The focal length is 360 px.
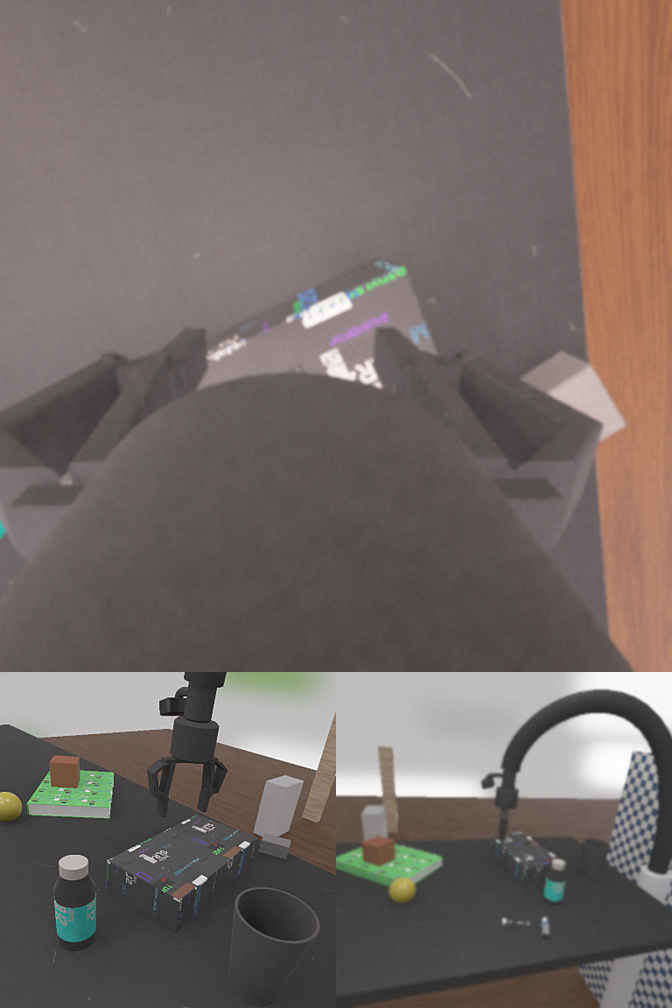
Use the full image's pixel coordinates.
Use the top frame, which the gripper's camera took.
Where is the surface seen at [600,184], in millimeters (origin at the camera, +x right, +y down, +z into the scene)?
(710, -413, 1079)

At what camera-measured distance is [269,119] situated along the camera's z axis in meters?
0.200

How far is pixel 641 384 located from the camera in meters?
1.279

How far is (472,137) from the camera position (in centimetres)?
21.6

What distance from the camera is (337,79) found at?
0.199 metres

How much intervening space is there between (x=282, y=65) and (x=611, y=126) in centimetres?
119.3

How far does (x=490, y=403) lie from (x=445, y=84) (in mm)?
185

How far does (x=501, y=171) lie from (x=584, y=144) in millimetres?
1069

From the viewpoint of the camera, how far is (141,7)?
7.00 inches

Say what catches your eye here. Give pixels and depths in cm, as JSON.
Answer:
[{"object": "block", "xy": [576, 389], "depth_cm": 23.9}]

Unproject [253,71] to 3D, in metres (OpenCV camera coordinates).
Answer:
(-0.046, -0.143, 0.192)

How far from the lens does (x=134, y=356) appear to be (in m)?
0.228

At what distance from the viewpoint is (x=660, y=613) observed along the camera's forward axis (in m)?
1.602

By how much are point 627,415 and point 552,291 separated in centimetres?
136.3

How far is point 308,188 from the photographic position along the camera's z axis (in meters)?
0.213
